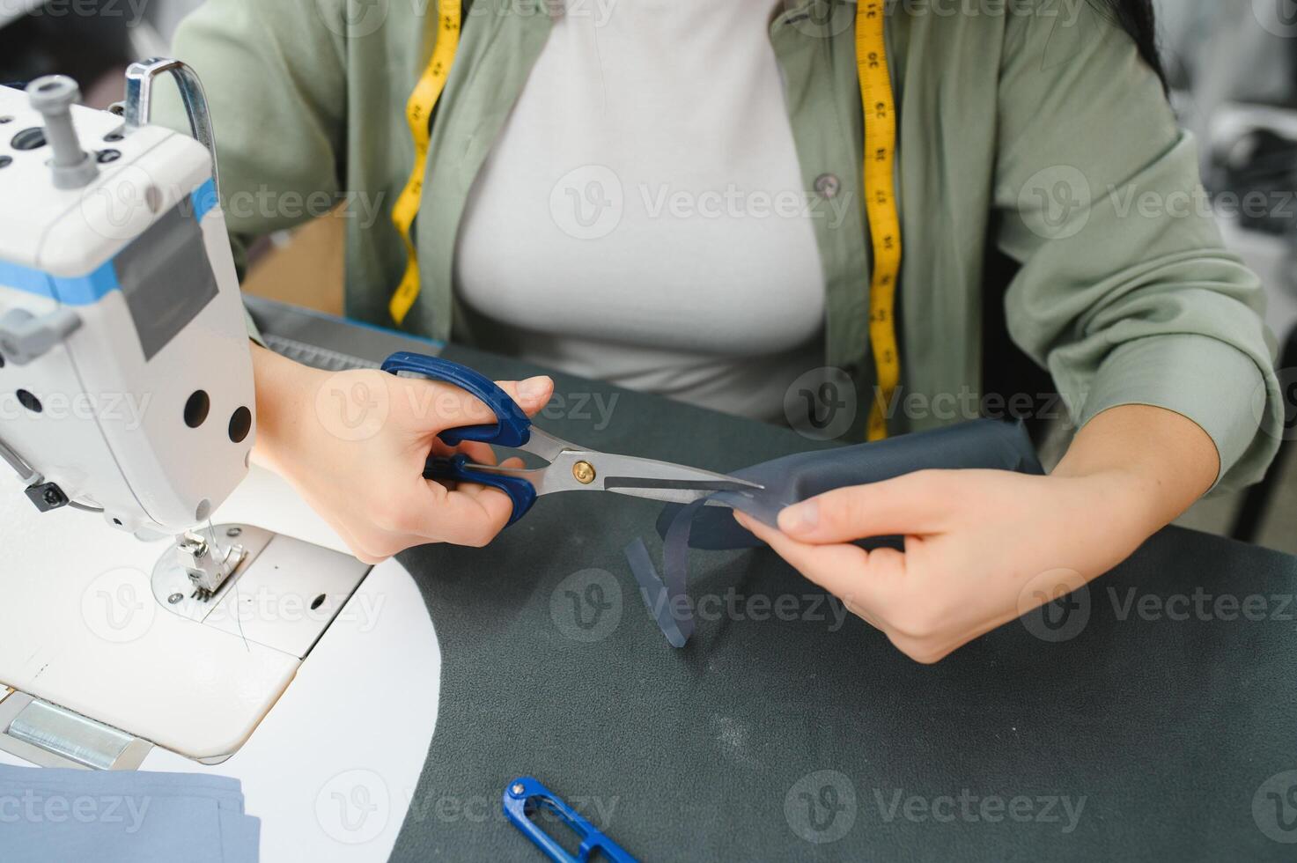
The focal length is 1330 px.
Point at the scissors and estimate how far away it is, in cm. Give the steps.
Pixel: (549, 449)
Edge pixels: (383, 369), (759, 490)
Size in pixels = √((759 - 383)² + (490 - 369)²) = 395 px
Real size ≈ 20.2 cm
Depth = focal length × real size / size in pixels = 1330 × 20.2 / 395 = 68.0 cm
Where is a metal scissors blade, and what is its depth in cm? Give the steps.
Pixel: (616, 474)
Edge pixels: (466, 466), (762, 490)
Size in pixels = √((762 - 466)² + (490 - 466)²) = 297 px
Real size ≈ 15.1 cm
Depth = focal length × real size / size in pixels = 1330 × 15.1 / 297 = 67.6 cm
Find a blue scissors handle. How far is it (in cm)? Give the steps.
Pixel: (485, 433)
Edge pixels: (408, 350), (529, 509)
Size in pixels = √((529 - 408)² + (509 - 350)²) = 200 px
Real size ≈ 10.1 cm
Depth = focal length × real size / size in pixels = 1330 × 10.1 / 200 = 67.2 cm
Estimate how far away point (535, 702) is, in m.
0.66
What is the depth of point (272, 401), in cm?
71.1
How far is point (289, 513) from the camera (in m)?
0.74
